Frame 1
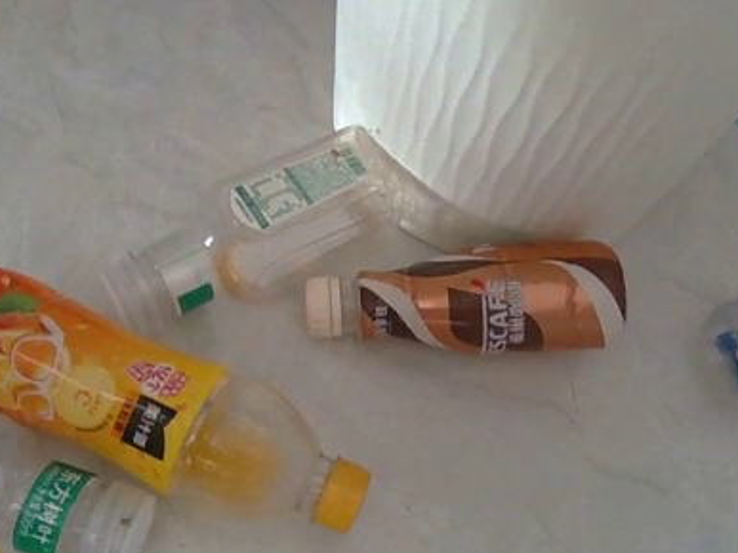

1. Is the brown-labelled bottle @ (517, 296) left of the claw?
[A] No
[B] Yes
A
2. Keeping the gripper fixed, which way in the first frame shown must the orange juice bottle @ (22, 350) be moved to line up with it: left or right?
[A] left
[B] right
B
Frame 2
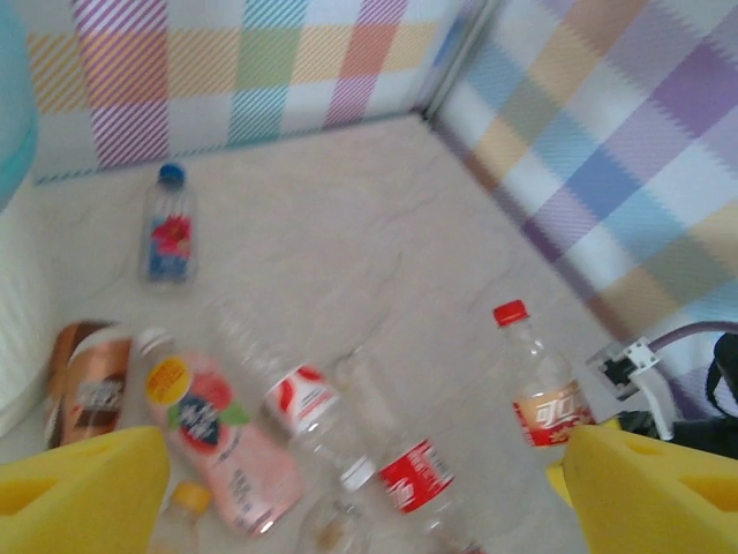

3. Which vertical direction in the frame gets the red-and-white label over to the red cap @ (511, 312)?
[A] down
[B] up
B
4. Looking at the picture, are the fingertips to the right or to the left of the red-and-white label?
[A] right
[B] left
B
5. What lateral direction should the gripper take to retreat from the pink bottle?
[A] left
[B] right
B
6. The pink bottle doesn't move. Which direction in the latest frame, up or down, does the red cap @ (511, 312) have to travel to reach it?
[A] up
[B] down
B
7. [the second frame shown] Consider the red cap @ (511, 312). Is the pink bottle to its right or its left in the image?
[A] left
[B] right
A
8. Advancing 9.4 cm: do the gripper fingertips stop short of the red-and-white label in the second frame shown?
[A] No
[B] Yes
B
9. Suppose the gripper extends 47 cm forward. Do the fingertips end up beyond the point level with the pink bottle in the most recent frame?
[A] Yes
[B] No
A
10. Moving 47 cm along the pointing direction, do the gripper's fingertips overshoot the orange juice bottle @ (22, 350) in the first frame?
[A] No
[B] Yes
B
